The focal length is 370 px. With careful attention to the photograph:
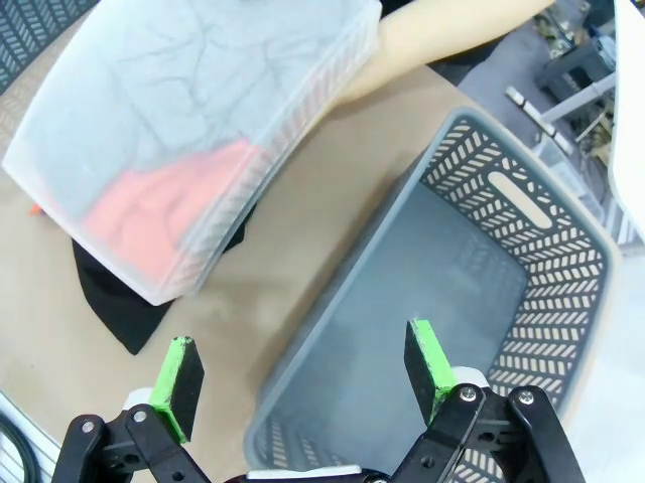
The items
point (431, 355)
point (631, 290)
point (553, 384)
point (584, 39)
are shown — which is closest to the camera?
point (431, 355)

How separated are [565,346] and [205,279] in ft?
1.109

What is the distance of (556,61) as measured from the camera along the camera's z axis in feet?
5.035

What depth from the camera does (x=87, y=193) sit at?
0.734 feet

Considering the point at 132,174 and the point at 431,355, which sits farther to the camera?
the point at 132,174

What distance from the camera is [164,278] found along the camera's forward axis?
0.241 meters

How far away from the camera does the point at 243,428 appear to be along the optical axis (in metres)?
0.305

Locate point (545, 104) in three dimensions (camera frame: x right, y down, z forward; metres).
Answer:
(1.227, -0.811, 1.658)

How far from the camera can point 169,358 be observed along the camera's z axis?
11.6 centimetres

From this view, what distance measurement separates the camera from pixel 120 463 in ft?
0.277

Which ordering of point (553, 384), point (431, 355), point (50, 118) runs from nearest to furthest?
point (431, 355), point (50, 118), point (553, 384)

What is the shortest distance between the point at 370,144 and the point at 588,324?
28.4 cm

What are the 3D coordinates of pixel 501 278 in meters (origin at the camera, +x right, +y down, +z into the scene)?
(0.201, 0.031, 0.382)

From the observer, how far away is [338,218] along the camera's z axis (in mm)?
358

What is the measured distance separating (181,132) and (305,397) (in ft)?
0.808

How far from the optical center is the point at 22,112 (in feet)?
0.978

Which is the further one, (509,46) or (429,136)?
(509,46)

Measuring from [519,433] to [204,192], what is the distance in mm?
220

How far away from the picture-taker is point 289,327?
0.329 meters

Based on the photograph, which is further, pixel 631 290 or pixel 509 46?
pixel 509 46

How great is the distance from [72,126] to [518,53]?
2235 mm

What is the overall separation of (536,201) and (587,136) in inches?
82.09

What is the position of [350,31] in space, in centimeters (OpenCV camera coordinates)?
(1.8, -15.1, 22.2)
